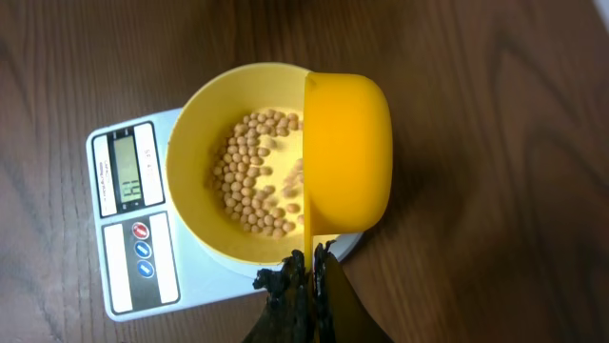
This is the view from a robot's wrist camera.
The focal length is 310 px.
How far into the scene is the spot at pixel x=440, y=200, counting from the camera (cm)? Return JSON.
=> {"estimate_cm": 25.8}
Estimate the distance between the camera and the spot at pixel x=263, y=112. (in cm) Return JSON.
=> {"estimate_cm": 22.2}
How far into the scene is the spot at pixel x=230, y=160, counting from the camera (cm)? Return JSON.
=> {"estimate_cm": 21.6}
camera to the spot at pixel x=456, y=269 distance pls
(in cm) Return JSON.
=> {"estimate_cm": 24.9}
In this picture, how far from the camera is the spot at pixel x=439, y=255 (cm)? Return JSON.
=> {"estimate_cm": 25.1}
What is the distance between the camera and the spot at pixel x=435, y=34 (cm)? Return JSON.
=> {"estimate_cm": 28.3}
